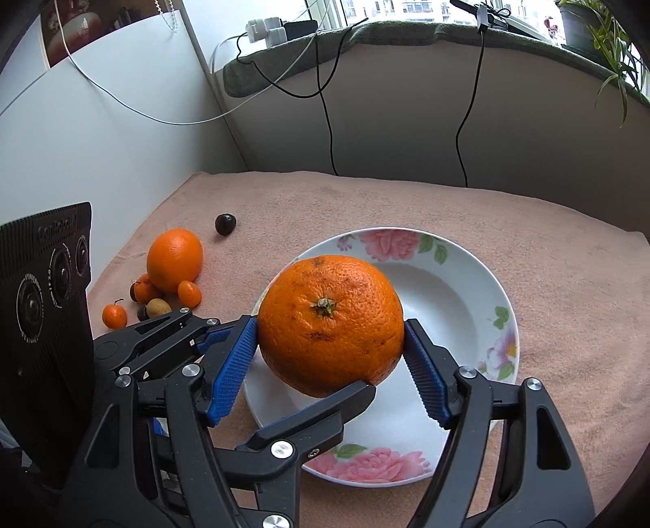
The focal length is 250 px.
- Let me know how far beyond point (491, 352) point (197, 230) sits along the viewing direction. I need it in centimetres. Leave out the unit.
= 20.0
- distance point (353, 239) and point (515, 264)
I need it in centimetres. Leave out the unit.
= 14.8
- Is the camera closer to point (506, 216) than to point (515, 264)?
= No
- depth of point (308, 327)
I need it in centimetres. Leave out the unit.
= 9.6
